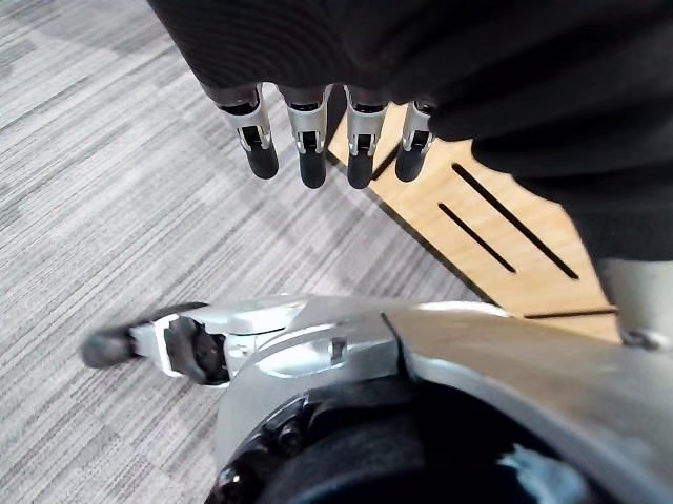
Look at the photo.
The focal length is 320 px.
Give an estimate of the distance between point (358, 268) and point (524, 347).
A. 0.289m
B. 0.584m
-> B
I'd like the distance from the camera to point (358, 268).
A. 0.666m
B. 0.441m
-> A
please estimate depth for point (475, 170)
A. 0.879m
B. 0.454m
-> B
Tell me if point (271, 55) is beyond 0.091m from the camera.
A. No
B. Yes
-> A
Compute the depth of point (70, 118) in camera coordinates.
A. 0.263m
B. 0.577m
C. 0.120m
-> B
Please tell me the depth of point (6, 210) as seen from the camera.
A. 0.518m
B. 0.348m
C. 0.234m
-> A
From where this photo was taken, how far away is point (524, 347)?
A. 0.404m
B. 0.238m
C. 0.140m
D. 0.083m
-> D
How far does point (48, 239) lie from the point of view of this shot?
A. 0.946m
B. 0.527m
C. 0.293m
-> B
